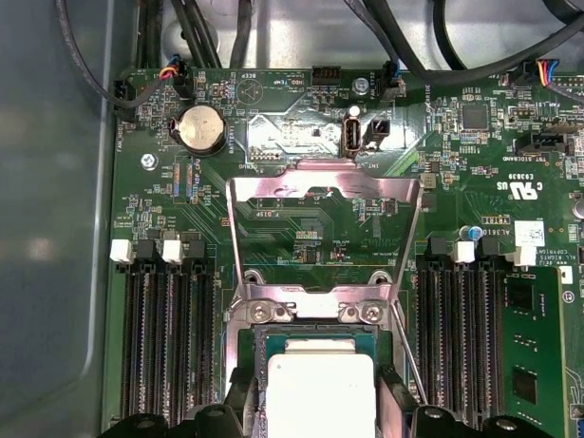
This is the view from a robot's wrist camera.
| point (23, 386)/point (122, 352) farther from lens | Point (122, 352). |
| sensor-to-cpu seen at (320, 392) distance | 5.1 in. |
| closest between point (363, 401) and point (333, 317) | Point (363, 401). |
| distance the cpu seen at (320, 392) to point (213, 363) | 2.0 in. |
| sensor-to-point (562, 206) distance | 6.5 in. |
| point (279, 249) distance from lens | 6.5 in. |
